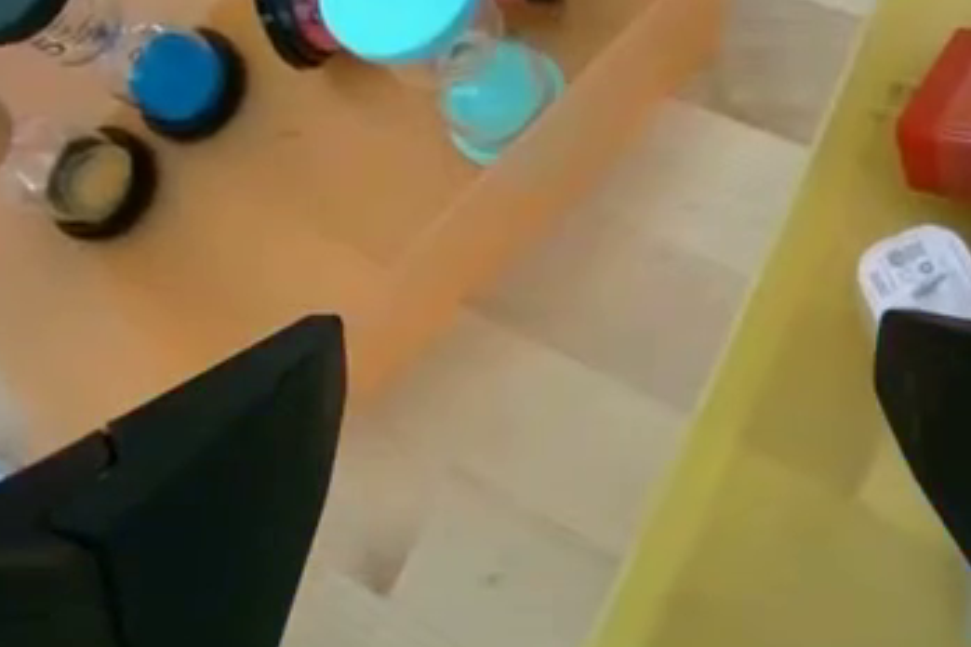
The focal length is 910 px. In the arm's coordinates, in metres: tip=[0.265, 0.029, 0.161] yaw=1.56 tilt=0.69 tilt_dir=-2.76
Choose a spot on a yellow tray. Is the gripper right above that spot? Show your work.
Yellow tray: at (768, 455)
Going straight down, the gripper lands at: (749, 409)
Offset right in the image ≈ 0.005 m
Offset up in the image ≈ -0.014 m
Image right, in the arm's axes = (cos(yaw), sin(yaw)) = (cos(1.56), sin(1.56)) = (0.011, 1.000)
Image up, in the arm's axes = (-sin(yaw), cos(yaw)) = (-1.000, 0.011)
Move = offset right * image right + offset up * image up = 0.005 * (0.011, 1.000) + (-0.014) * (-1.000, 0.011) = (0.014, 0.005) m
Target = tip + move = (0.265, 0.029) + (0.014, 0.005) = (0.279, 0.034) m
Length of the move = sqrt(0.014^2 + 0.005^2) = 0.015 m
Lined up (within 0.02 m)? 0.015 < 0.02, so yes
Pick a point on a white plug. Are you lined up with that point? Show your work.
White plug: at (933, 283)
Going straight down, the gripper lands at: (749, 409)
Offset right in the image ≈ 0.050 m
Offset up in the image ≈ 0.028 m
Image right, in the arm's axes = (cos(yaw), sin(yaw)) = (cos(1.56), sin(1.56)) = (0.011, 1.000)
Image up, in the arm's axes = (-sin(yaw), cos(yaw)) = (-1.000, 0.011)
Move = offset right * image right + offset up * image up = 0.050 * (0.011, 1.000) + 0.028 * (-1.000, 0.011) = (-0.027, 0.050) m
Target = tip + move = (0.265, 0.029) + (-0.027, 0.050) = (0.238, 0.079) m
Length of the move = sqrt((-0.027)^2 + 0.050^2) = 0.057 m
Lined up (within 0.02 m)? 0.057 >= 0.02, so no
